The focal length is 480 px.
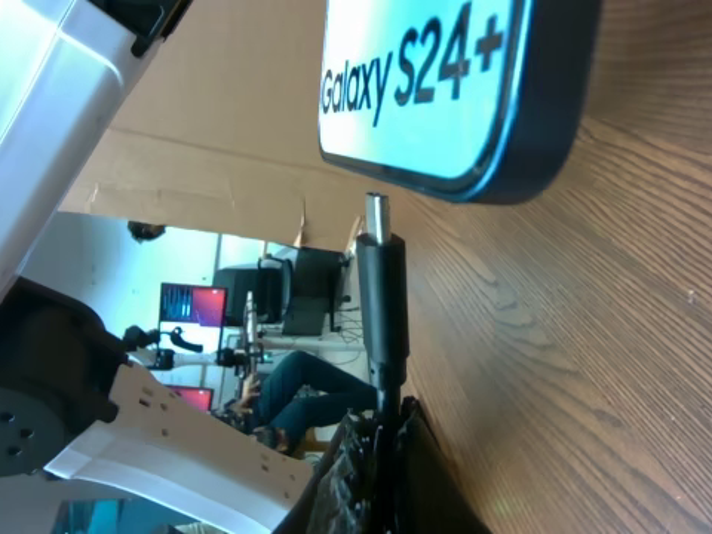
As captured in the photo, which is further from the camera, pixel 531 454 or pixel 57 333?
pixel 531 454

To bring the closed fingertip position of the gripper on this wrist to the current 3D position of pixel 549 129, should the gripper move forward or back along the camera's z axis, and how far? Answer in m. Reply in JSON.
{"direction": "back", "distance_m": 0.055}

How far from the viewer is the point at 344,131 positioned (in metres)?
0.08

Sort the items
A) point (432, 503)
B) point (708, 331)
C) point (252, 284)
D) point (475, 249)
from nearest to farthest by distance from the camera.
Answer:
point (432, 503) → point (708, 331) → point (475, 249) → point (252, 284)

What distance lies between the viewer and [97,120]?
22.5 cm

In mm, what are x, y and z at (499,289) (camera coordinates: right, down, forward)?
(135, 22, 443)

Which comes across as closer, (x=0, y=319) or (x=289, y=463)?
(x=0, y=319)

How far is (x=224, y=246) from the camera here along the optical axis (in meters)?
3.57

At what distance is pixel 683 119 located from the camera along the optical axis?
273 millimetres

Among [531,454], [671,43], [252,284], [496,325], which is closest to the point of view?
[671,43]

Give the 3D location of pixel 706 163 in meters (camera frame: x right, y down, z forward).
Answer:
(0.199, -0.058, 0.255)

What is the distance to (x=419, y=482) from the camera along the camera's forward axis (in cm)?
6.4

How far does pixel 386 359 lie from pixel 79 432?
0.26 metres

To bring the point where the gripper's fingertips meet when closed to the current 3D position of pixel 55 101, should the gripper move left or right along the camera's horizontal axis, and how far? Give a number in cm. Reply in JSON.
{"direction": "left", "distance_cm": 13.6}

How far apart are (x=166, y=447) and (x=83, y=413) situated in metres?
0.06

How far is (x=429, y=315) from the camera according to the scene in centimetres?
58.0

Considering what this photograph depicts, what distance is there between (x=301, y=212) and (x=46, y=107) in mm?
646

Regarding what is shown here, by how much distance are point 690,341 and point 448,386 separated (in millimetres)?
288

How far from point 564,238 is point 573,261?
0.074 feet

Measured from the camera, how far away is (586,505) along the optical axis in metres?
0.31

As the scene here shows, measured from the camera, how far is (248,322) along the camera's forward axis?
2.61 m

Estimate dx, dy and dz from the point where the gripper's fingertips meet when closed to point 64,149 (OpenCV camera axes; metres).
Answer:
(-0.138, -0.087, 0.131)

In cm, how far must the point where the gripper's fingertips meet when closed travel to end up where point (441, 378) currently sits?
45.4

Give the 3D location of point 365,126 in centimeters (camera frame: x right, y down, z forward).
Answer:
(0.2, -2.1, 7.3)

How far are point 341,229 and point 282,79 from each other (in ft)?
0.91

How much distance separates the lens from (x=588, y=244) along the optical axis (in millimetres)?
338
